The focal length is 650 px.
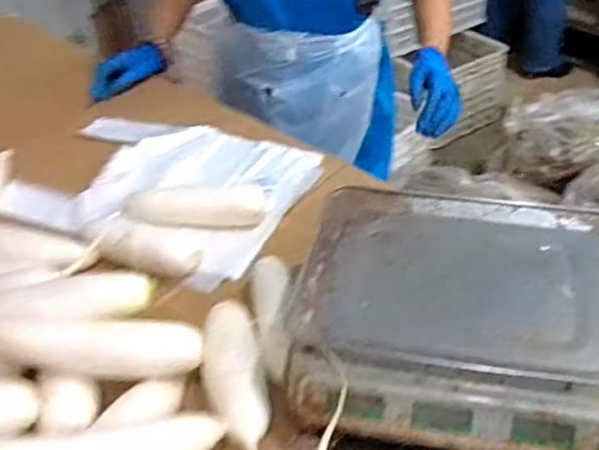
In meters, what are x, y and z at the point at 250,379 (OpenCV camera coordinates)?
(-0.048, 0.154, 0.667)

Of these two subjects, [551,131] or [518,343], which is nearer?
[518,343]

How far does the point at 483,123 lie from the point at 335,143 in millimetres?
1502

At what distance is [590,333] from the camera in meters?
0.597

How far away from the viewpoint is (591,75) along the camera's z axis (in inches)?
104.13

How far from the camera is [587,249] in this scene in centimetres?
67.7

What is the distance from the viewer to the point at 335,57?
1.148 m

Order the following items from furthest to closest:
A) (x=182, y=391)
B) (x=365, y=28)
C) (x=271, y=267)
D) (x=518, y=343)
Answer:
1. (x=365, y=28)
2. (x=271, y=267)
3. (x=182, y=391)
4. (x=518, y=343)

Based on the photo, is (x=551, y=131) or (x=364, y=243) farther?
(x=551, y=131)

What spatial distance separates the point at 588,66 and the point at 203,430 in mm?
2495

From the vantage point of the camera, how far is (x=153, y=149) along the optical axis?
3.230 feet

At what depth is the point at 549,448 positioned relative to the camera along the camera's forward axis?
582 millimetres

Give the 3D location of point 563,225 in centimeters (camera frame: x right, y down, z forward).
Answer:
(29.3, 0.0, 70.3)

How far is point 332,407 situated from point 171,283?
316mm

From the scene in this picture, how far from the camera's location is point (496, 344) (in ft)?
1.960

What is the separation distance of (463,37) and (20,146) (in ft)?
5.829

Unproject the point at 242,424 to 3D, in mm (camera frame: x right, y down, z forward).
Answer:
(-53, 189, 635)

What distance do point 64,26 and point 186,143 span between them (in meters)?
1.186

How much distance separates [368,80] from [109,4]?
3.775ft

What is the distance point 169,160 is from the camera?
995mm

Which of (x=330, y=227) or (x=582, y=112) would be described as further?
(x=582, y=112)

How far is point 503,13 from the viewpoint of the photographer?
2604 millimetres

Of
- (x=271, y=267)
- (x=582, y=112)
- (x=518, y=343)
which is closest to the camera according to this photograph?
(x=518, y=343)
